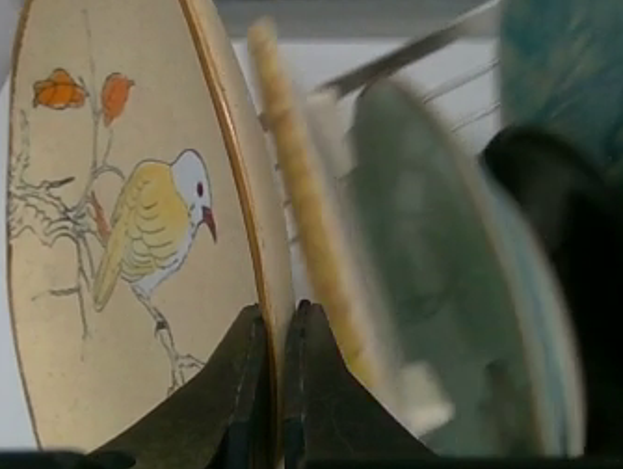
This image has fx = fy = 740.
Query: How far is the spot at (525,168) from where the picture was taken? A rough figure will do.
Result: 28 cm
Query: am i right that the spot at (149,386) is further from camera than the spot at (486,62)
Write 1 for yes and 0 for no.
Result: 0
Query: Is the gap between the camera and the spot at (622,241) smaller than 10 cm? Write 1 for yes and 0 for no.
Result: 0
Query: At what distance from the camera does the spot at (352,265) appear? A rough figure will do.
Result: 19 cm
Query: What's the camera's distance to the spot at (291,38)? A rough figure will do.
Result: 54 cm
